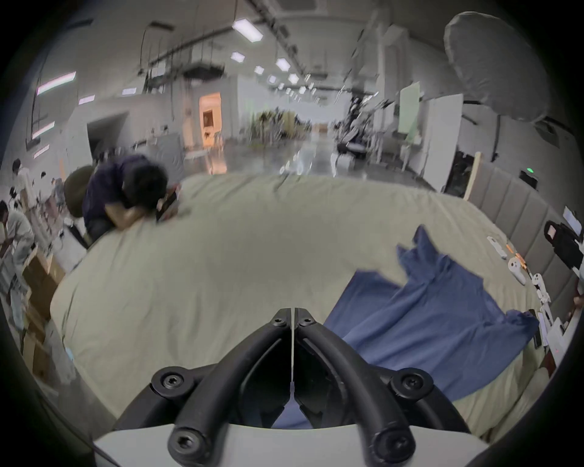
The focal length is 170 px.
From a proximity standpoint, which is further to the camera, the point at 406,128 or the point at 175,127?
the point at 175,127

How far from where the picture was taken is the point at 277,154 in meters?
3.988

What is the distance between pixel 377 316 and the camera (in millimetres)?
265

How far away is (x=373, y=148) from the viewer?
12.502ft

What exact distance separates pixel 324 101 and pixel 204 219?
22.498ft

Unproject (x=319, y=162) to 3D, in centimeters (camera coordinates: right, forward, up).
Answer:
(54.4, 329.1, 145.5)

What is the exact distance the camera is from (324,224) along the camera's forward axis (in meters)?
0.506

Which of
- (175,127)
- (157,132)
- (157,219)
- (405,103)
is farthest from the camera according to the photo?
(175,127)

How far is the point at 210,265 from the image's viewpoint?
0.362 m

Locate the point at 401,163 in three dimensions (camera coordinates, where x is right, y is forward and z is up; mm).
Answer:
(2917, 3787, 1895)

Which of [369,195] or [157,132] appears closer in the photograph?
[369,195]

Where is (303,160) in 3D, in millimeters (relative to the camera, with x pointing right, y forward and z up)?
(236, 3397, 1527)

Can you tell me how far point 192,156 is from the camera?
1863 millimetres

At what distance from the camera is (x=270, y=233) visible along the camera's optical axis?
0.466 meters

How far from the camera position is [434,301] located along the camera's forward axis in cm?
27.6

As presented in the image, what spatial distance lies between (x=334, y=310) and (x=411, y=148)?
4594 mm

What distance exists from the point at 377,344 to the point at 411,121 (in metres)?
4.347

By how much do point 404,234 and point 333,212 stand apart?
0.249 metres

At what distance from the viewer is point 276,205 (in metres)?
0.601

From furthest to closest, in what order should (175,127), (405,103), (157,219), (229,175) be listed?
(175,127)
(405,103)
(229,175)
(157,219)

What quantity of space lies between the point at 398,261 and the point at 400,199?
0.457m

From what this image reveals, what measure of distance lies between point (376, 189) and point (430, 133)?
3174 millimetres

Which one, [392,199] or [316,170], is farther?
[316,170]
